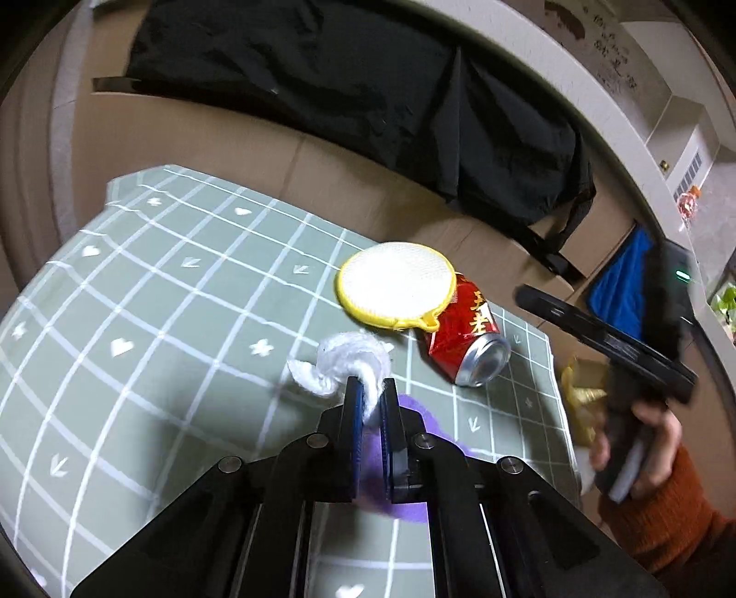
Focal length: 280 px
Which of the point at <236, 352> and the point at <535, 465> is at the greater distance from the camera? The point at <535, 465>.
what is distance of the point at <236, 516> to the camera 0.047 meters.
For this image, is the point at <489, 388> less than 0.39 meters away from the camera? Yes.
